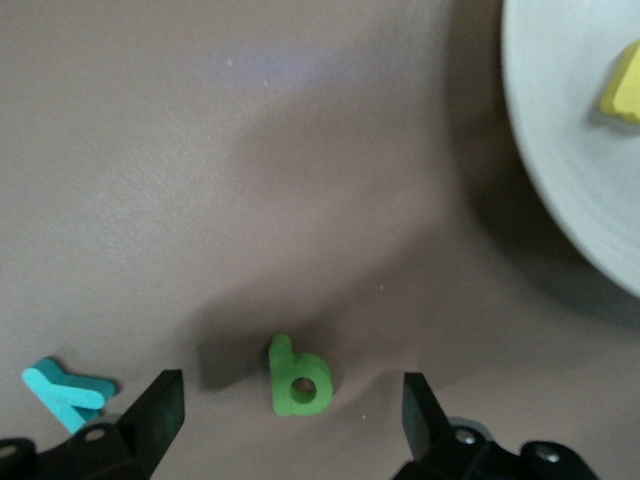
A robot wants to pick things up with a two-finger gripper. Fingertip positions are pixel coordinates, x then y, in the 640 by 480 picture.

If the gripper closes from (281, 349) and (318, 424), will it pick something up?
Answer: No

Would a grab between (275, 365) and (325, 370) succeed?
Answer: No

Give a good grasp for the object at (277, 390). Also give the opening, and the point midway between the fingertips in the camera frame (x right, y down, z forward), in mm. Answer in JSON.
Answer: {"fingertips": [[244, 375], [357, 370]], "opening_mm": 46, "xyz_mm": [-9, 53, 156]}

